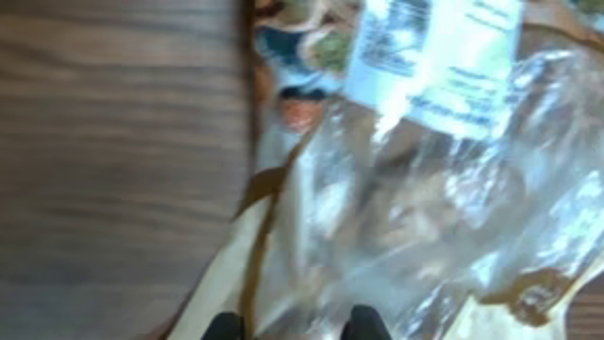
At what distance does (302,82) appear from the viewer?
17.4cm

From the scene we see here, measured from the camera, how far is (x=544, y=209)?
0.21 m

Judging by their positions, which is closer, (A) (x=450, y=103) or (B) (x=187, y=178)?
(A) (x=450, y=103)

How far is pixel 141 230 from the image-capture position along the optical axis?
8.06 inches

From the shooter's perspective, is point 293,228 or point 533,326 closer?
point 293,228

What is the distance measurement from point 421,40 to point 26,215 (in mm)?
122

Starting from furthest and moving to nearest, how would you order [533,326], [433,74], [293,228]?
[533,326], [293,228], [433,74]

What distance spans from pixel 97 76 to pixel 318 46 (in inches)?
2.58

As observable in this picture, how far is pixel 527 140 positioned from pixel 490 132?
0.01 m

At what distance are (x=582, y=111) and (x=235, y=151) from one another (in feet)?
0.32

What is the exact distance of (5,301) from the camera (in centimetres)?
20.2

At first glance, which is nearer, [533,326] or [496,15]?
[496,15]

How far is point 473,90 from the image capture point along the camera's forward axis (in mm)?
179

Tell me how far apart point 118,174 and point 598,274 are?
0.552ft

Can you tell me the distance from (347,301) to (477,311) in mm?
48

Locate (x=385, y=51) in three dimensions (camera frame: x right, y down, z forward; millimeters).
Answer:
(20, -30, 169)

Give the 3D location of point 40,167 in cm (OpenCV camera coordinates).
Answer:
(-7.6, -0.1, 19.3)

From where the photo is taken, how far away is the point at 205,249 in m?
0.21

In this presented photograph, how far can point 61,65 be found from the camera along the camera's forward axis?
0.610ft

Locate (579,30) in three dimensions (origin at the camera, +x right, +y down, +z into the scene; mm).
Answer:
(75, -38, 187)

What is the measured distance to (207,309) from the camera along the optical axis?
0.702 feet

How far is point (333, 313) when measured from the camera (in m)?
0.20

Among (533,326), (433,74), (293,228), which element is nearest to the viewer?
(433,74)
